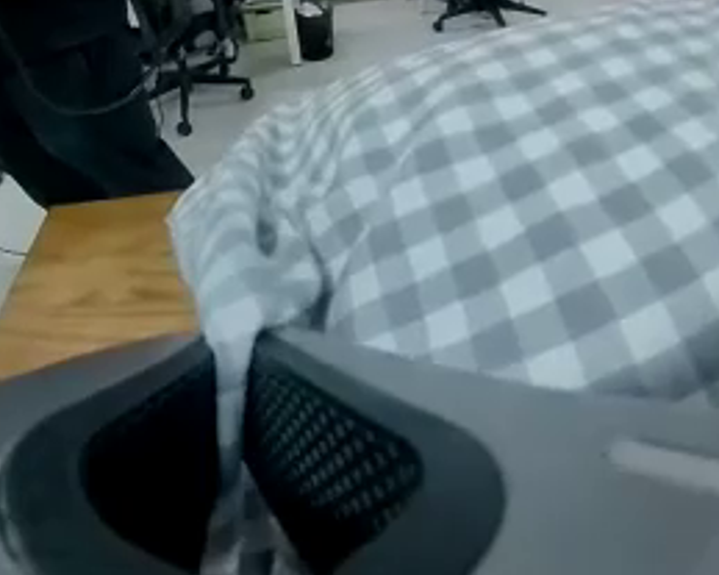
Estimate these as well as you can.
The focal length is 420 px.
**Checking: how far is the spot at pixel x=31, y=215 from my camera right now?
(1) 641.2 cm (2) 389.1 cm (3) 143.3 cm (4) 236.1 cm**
3

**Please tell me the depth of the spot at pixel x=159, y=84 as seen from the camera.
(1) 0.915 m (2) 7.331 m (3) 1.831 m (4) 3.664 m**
3

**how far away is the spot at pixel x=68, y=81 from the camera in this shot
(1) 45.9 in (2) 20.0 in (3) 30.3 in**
2

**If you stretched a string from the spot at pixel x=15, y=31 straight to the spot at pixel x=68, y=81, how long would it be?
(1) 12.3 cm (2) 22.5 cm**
1

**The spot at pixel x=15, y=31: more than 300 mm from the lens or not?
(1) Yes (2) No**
1

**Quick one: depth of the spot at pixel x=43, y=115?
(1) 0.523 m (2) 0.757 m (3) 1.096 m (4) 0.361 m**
1

